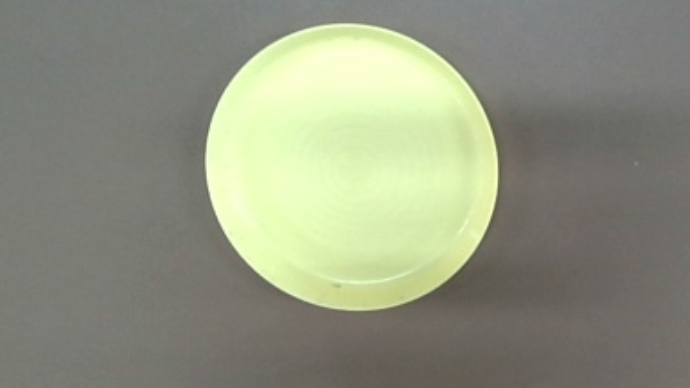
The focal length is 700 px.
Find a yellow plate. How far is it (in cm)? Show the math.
Pixel: (351, 155)
Edges: (207, 167), (496, 167)
Apparent size = 496 - 207 = 289 px
Actual size ≈ 18.4 cm
Depth = focal length × actual size / apparent size = 700 × 18.4 / 289 = 44.6 cm
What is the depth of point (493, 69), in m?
0.434
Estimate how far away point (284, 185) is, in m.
0.458
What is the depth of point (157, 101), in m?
0.440
